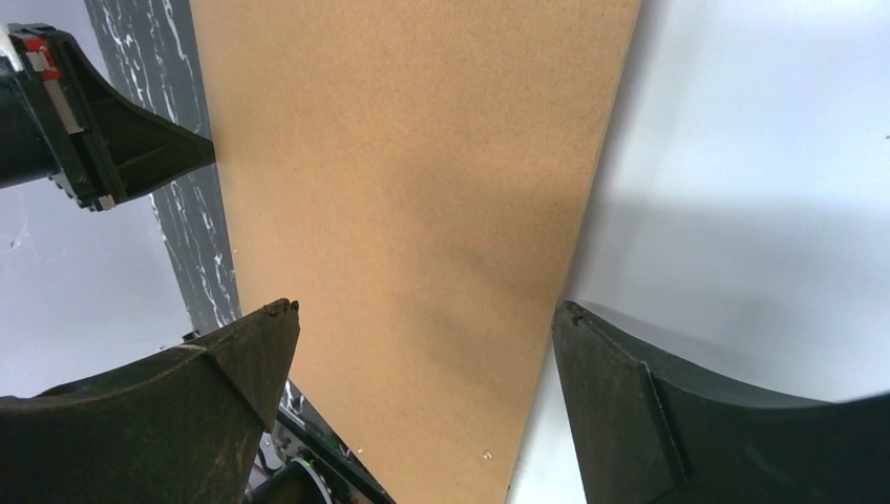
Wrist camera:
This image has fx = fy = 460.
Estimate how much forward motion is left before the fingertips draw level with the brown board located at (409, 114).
9.0 centimetres

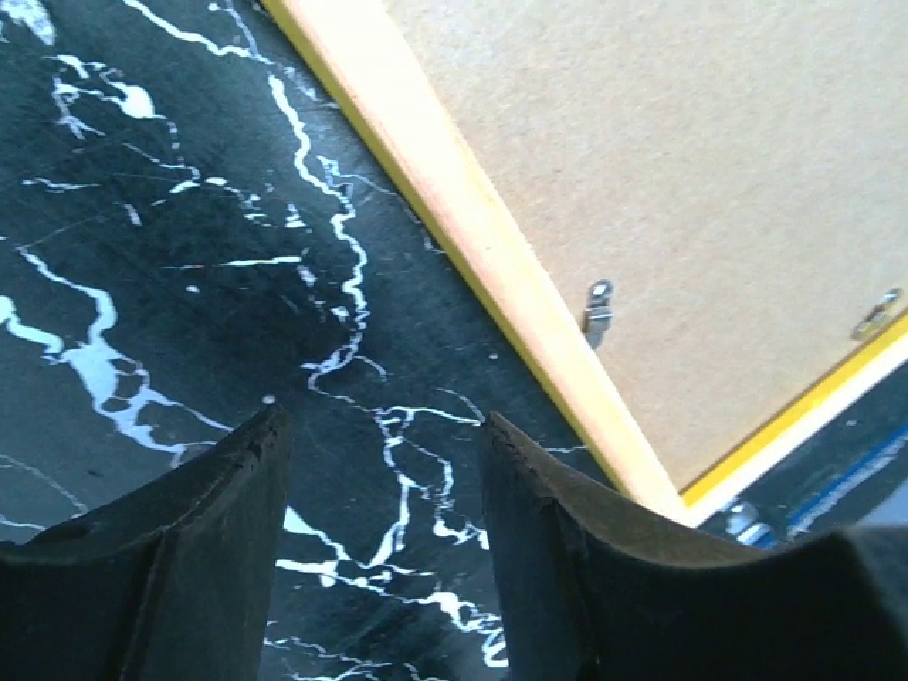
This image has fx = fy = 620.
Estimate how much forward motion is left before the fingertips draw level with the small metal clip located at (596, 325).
4.2 centimetres

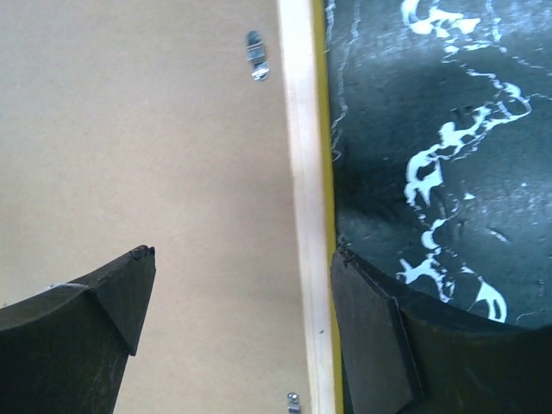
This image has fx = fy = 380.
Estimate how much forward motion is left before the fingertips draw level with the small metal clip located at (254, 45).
9.9 centimetres

